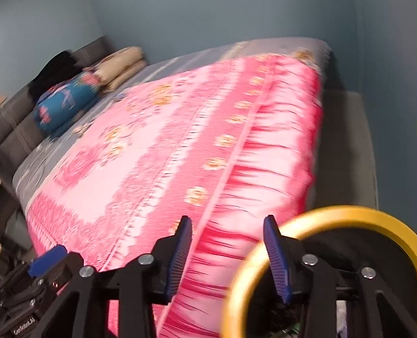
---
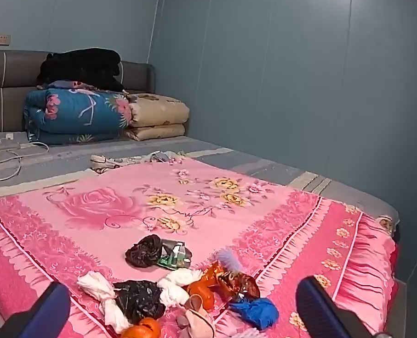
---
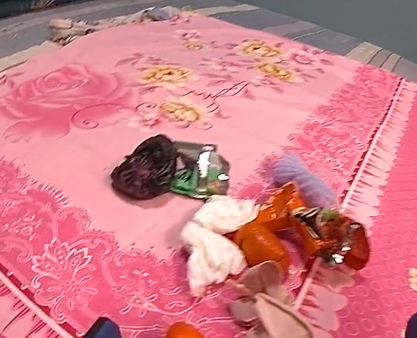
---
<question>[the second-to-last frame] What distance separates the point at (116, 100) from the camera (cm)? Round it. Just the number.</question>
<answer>173</answer>
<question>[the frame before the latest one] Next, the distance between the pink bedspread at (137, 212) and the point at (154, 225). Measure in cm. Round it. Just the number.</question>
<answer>9</answer>
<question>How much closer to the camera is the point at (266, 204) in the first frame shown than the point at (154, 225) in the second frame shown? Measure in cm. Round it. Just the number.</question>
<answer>43</answer>
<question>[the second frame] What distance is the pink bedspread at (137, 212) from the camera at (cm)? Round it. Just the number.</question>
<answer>84</answer>
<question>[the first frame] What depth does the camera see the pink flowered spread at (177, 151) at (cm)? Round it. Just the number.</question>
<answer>57</answer>
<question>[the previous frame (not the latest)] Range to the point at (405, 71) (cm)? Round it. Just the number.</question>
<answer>141</answer>
